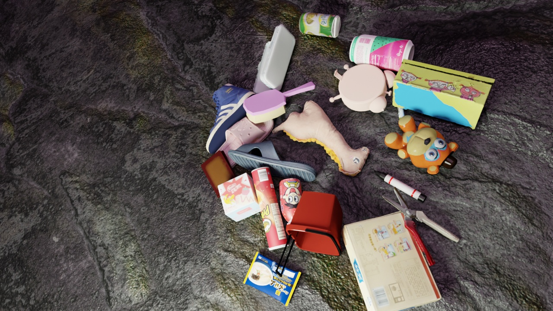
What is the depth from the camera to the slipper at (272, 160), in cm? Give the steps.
Edge pixels: (228, 151), (316, 173)
Physical size parallel to the image plane ≈ 25.4 cm
Size in the image = √((316 − 228)² + (173 − 151)²) = 91 px
Focal length ≈ 400 px
Distance from the camera = focal length × physical size ÷ size in the image = 400 × 25.4 ÷ 91 = 111.6 cm
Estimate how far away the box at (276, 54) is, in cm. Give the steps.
Edge pixels: (282, 24), (261, 92)
Physical size parallel to the image plane ≈ 22.6 cm
Size in the image = √((282 − 261)² + (92 − 24)²) = 71 px
Distance from the camera = focal length × physical size ÷ size in the image = 400 × 22.6 ÷ 71 = 127.3 cm
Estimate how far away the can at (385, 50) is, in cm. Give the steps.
Edge pixels: (349, 48), (413, 56)
Physical size parallel to the image plane ≈ 18.3 cm
Size in the image = √((413 − 349)² + (56 − 48)²) = 64 px
Distance from the camera = focal length × physical size ÷ size in the image = 400 × 18.3 ÷ 64 = 114.4 cm
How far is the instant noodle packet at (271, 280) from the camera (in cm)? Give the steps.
Edge pixels: (249, 267), (295, 289)
Physical size parallel to the image plane ≈ 13.0 cm
Size in the image = √((295 − 249)² + (289 − 267)²) = 51 px
Distance from the camera = focal length × physical size ÷ size in the image = 400 × 13.0 ÷ 51 = 102.0 cm
